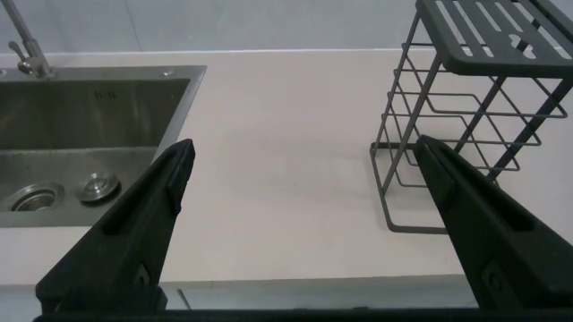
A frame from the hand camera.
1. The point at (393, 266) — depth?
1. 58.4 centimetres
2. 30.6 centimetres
2
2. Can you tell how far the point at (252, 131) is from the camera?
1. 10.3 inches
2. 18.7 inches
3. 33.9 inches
2
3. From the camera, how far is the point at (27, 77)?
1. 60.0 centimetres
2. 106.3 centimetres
1
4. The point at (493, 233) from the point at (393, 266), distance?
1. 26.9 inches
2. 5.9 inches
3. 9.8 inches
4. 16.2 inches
3
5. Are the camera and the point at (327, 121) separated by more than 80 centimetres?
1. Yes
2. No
2
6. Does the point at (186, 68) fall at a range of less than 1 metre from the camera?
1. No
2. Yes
2
